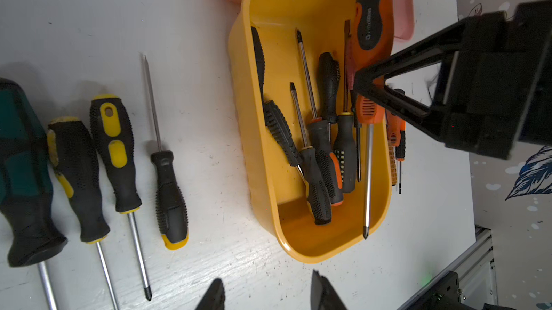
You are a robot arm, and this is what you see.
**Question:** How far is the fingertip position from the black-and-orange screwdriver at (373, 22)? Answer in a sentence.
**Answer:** From the fingertips, the distance to the black-and-orange screwdriver at (373, 22) comes to 0.172 meters.

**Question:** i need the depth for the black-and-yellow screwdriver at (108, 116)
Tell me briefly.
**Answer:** The depth of the black-and-yellow screwdriver at (108, 116) is 0.164 meters.

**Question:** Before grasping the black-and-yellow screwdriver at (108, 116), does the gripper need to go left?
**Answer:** Yes

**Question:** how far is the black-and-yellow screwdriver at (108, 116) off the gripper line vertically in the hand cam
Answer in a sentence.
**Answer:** Viewed through the wrist-mounted camera, the black-and-yellow screwdriver at (108, 116) is displaced vertically from the gripper's boresight by 0.036 meters up.

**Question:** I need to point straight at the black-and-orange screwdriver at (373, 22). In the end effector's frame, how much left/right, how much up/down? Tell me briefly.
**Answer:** Go 0.074 meters right and 0.092 meters up.

